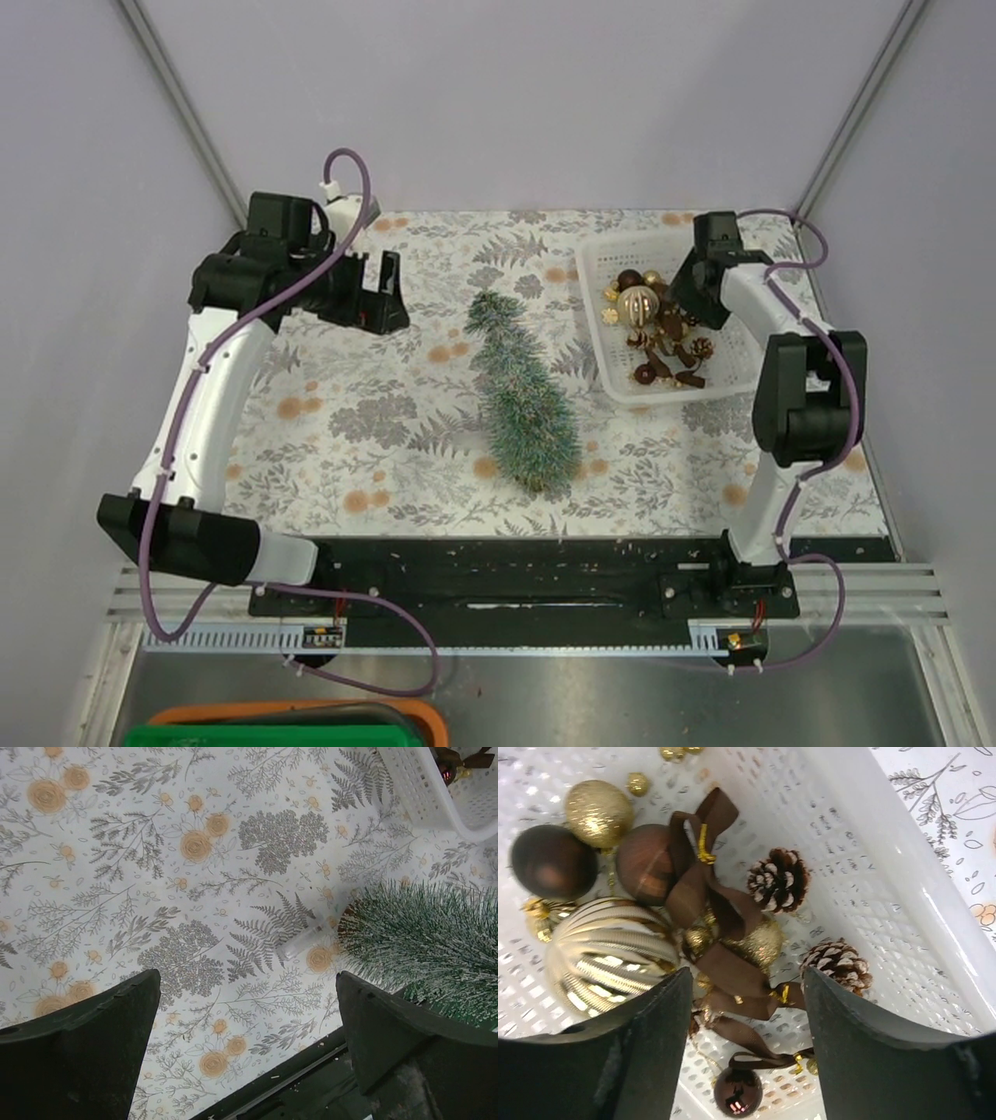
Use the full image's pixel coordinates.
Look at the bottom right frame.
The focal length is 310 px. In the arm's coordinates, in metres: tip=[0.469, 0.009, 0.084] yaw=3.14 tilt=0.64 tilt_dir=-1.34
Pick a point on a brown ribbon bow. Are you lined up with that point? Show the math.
Brown ribbon bow: pixel (724, 968)
Going straight down, the gripper lands at: (755, 958)
Gap right in the image ≈ -0.018 m
Gap up in the image ≈ -0.006 m
Image right, in the arm's axes = (cos(yaw), sin(yaw)) = (cos(3.14), sin(3.14)) = (-1.000, 0.002)
Image up, in the arm's axes = (-sin(yaw), cos(yaw)) = (-0.002, -1.000)
Move = gap right · image right + gap up · image up = -0.018 · (-1.000, 0.002) + (-0.006) · (-0.002, -1.000) = (0.018, 0.006) m
New position = tip + move = (0.469, 0.009) + (0.018, 0.006) = (0.487, 0.015) m
Length of the move = √(0.018² + 0.006²) = 0.019 m
Lined up (within 0.02 m)? 0.019 < 0.02, so yes
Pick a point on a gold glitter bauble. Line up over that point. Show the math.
Gold glitter bauble: pixel (598, 813)
Going straight down, the gripper lands at: (755, 958)
Gap right in the image ≈ -0.090 m
Gap up in the image ≈ 0.083 m
Image right, in the arm's axes = (cos(yaw), sin(yaw)) = (cos(3.14), sin(3.14)) = (-1.000, 0.002)
Image up, in the arm's axes = (-sin(yaw), cos(yaw)) = (-0.002, -1.000)
Move = gap right · image right + gap up · image up = -0.090 · (-1.000, 0.002) + 0.083 · (-0.002, -1.000) = (0.090, -0.083) m
New position = tip + move = (0.469, 0.009) + (0.090, -0.083) = (0.559, -0.074) m
Length of the move = √(0.090² + (-0.083)²) = 0.122 m
Already lined up (within 0.02 m)? 0.122 ≥ 0.02, so no
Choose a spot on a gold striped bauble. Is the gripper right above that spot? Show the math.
Gold striped bauble: pixel (607, 957)
Going straight down, the gripper lands at: (755, 958)
Gap right in the image ≈ -0.072 m
Gap up in the image ≈ 0.008 m
Image right, in the arm's axes = (cos(yaw), sin(yaw)) = (cos(3.14), sin(3.14)) = (-1.000, 0.002)
Image up, in the arm's axes = (-sin(yaw), cos(yaw)) = (-0.002, -1.000)
Move = gap right · image right + gap up · image up = -0.072 · (-1.000, 0.002) + 0.008 · (-0.002, -1.000) = (0.072, -0.008) m
New position = tip + move = (0.469, 0.009) + (0.072, -0.008) = (0.541, 0.001) m
Length of the move = √(0.072² + (-0.008)²) = 0.072 m
Lined up (within 0.02 m)? 0.072 ≥ 0.02, so no
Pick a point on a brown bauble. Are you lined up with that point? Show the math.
Brown bauble: pixel (548, 864)
Going straight down, the gripper lands at: (755, 958)
Gap right in the image ≈ -0.119 m
Gap up in the image ≈ 0.055 m
Image right, in the arm's axes = (cos(yaw), sin(yaw)) = (cos(3.14), sin(3.14)) = (-1.000, 0.002)
Image up, in the arm's axes = (-sin(yaw), cos(yaw)) = (-0.002, -1.000)
Move = gap right · image right + gap up · image up = -0.119 · (-1.000, 0.002) + 0.055 · (-0.002, -1.000) = (0.119, -0.055) m
New position = tip + move = (0.469, 0.009) + (0.119, -0.055) = (0.588, -0.046) m
Length of the move = √(0.119² + (-0.055)²) = 0.131 m
Lined up (within 0.02 m)? 0.131 ≥ 0.02, so no
